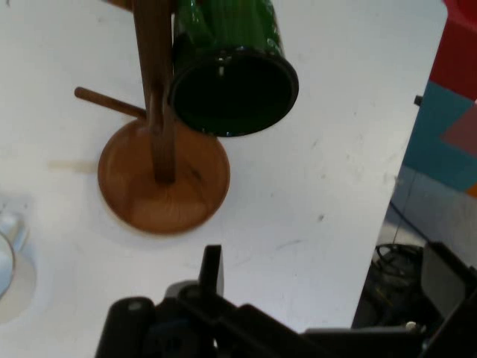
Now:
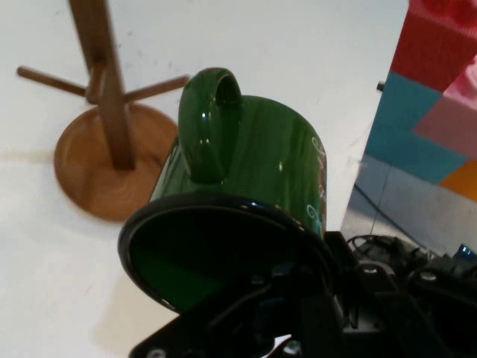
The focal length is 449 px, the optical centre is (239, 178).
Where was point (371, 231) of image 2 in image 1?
[394, 239]
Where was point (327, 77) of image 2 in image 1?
[365, 91]
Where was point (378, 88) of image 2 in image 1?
[415, 102]
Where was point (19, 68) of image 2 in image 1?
[77, 90]
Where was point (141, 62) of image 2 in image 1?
hidden
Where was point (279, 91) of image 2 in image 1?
[317, 104]
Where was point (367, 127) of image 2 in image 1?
[405, 143]
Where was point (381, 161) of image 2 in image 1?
[407, 167]
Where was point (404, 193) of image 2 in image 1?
[429, 200]
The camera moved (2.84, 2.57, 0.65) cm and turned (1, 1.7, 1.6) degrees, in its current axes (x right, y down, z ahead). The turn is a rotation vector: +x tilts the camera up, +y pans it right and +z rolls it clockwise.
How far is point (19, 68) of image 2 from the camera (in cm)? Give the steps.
Same point in image 1: (77, 90)
Lens distortion: small
Without the rotation = (77, 90) rotated by (-1, -1.7, -1.6) degrees = (60, 102)
Parallax in x = 60 - 19 = 41 px
Pixels from centre = 60 - 239 = -179 px
Depth = (focal length * move right - pixels from centre * move ahead) / parallax = (449 * 2.84 - (-179) * 0.65) / 41 = (1275.16 - (-116.35)) / 41 = 1391.51 / 41 = 33.9 cm
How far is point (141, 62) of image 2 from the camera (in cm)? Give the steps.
Same point in image 1: hidden, so can't triangulate
Estimated depth: about 58.5 cm
